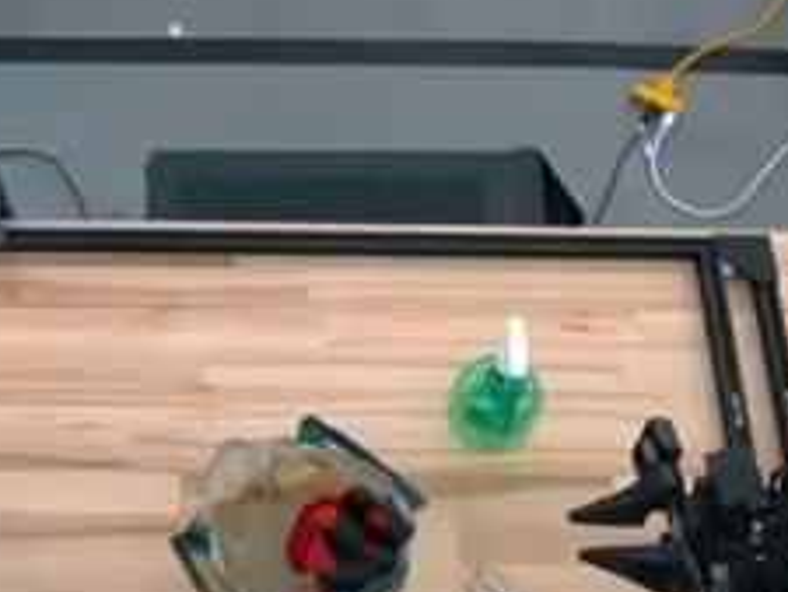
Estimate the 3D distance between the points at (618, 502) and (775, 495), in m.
0.118
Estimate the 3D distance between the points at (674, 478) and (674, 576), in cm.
7.9
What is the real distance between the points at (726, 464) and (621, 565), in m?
0.108
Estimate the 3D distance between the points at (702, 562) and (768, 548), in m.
0.058
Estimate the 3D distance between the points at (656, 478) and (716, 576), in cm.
8.9
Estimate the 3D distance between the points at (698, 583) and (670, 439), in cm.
11.6
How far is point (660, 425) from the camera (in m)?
0.882
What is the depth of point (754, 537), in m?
0.793
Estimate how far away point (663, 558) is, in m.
0.826
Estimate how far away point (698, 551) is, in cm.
83.3
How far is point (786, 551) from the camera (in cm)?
84.7
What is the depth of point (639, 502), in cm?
86.8
